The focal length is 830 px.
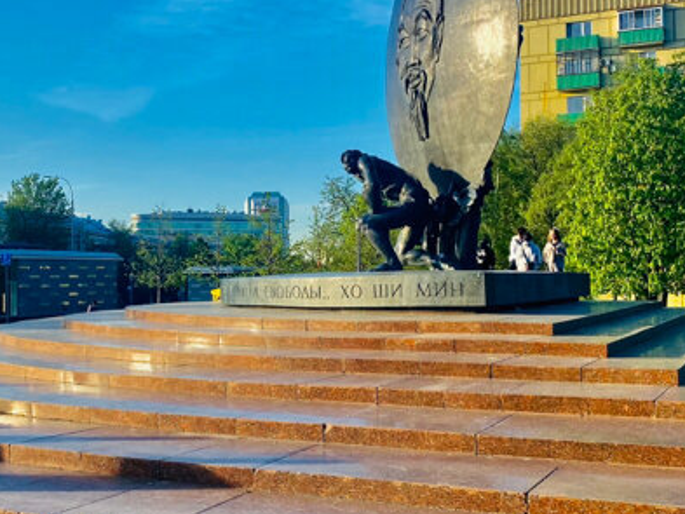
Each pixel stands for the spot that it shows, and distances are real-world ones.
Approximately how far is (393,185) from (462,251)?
1.72 m

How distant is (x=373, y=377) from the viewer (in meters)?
9.30

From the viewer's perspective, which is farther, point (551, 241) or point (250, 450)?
point (551, 241)

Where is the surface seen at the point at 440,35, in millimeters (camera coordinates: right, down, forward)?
(1698, -3899, 14665)

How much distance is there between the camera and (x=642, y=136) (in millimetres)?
31818

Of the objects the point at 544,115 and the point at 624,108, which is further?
the point at 544,115

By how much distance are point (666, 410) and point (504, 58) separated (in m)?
7.61

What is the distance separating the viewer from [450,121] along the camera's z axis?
14.5m

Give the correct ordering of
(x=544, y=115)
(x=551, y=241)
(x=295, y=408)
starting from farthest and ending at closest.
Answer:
(x=544, y=115) → (x=551, y=241) → (x=295, y=408)

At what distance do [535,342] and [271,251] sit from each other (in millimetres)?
38134

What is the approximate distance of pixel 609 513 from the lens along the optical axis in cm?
543

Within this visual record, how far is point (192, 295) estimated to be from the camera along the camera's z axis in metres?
62.4

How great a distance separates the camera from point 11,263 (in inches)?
1546

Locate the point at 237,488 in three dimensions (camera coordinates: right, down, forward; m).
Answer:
(-0.81, 1.78, 6.40)

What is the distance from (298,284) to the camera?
1310cm

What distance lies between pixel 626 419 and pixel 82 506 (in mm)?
4593

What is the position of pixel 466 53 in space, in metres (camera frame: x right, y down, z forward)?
(2.08, -3.46, 14.17)

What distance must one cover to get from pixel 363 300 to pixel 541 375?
13.4ft

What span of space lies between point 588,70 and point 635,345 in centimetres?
5492

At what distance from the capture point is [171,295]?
215 feet

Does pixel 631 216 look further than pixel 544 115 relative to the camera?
No

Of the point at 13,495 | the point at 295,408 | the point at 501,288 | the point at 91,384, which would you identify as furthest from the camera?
the point at 501,288

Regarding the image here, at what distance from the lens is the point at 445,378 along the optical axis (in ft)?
29.5
